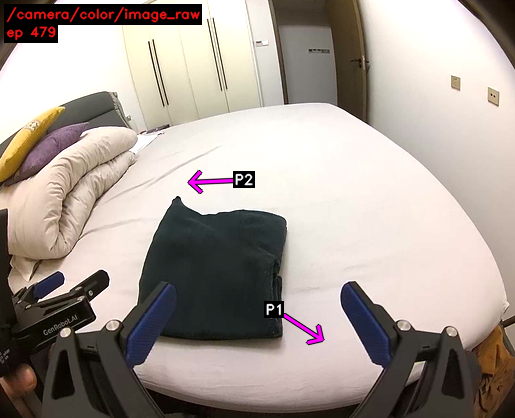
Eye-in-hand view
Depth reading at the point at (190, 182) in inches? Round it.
24
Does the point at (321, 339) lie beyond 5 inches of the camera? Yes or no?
Yes.
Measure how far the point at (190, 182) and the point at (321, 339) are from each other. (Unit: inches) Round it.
22
